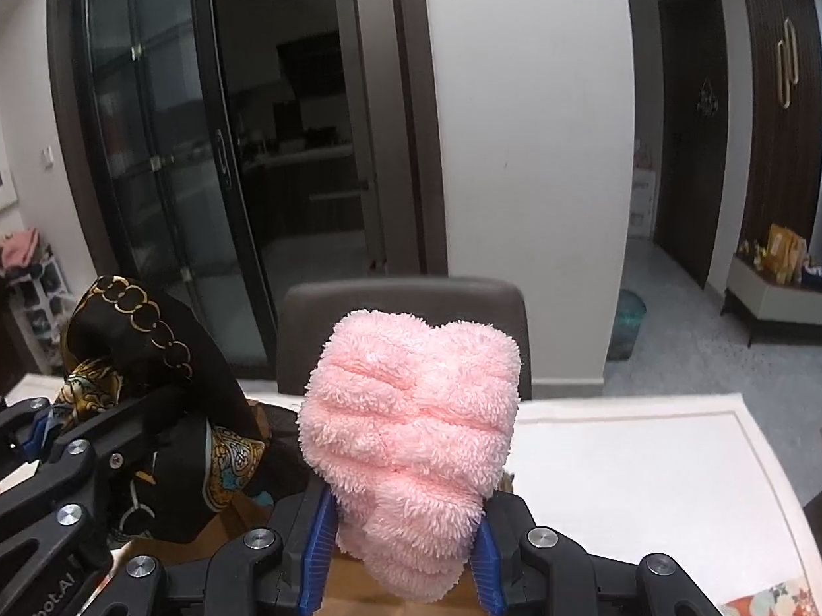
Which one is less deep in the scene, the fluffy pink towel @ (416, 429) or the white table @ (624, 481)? the fluffy pink towel
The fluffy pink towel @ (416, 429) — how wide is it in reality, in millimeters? around 52 millimeters
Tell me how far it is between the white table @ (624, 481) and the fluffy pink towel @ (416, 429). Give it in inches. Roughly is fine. around 15 inches
